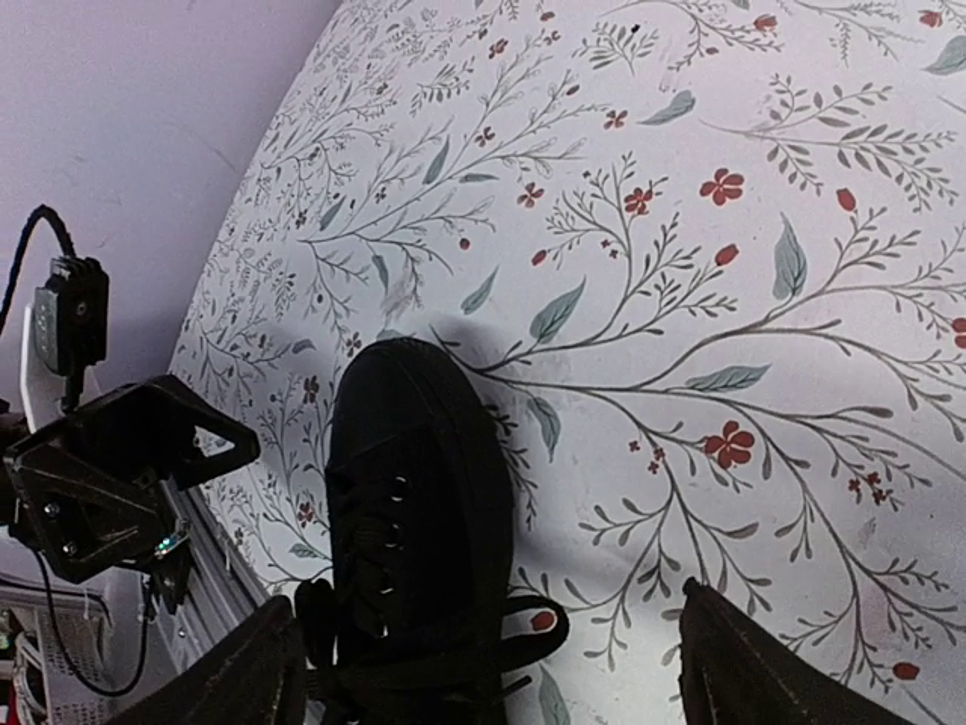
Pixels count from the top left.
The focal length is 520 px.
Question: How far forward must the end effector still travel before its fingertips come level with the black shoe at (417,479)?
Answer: 2.9 inches

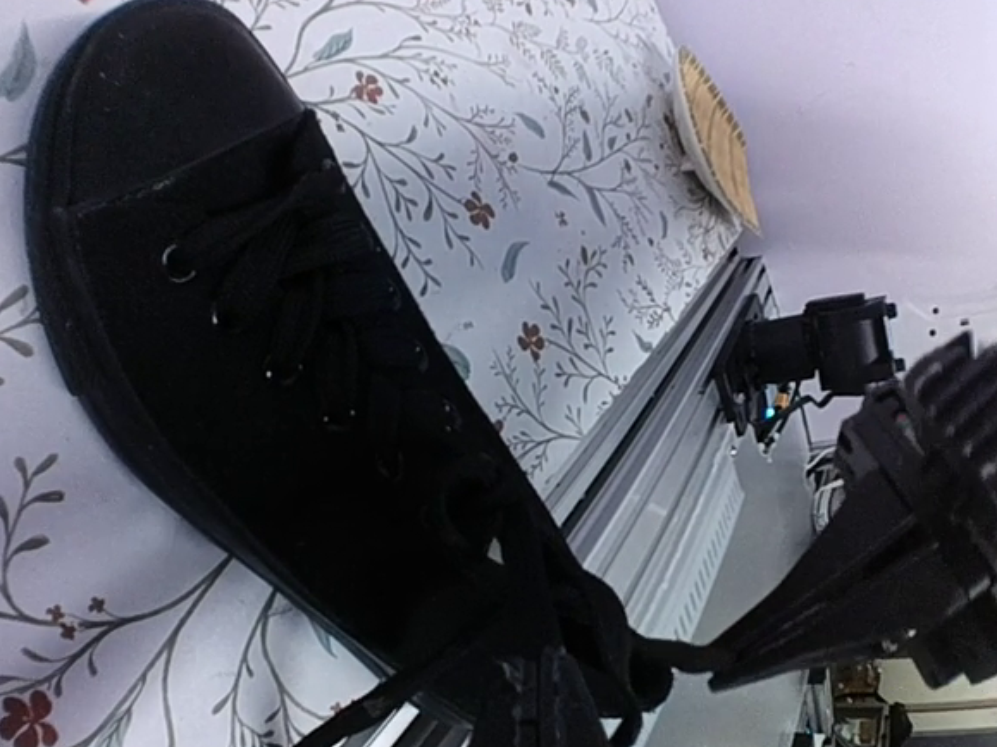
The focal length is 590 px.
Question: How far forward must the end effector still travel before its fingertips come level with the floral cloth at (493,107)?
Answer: 9.5 inches

